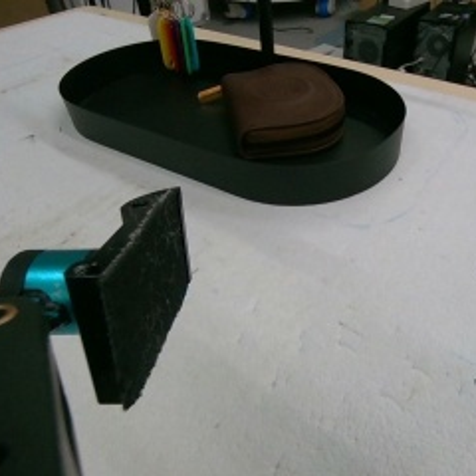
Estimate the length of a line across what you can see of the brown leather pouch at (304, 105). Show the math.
Physical span ~ 8.2 cm
Opposite edges: (233, 120), (344, 97)
Span in pixels = sqrt((344 - 233)**2 + (120 - 97)**2) = 113 px
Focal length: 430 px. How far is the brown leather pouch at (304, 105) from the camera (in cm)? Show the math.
Distance from the camera = focal length * physical span / span in pixels = 430 * 8.2 / 113 = 31.2 cm
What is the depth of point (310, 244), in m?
0.247
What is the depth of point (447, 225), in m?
0.257
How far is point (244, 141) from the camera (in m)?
0.300
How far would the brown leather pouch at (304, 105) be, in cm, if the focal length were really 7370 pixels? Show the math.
Distance from the camera = focal length * physical span / span in pixels = 7370 * 8.2 / 113 = 534.8 cm
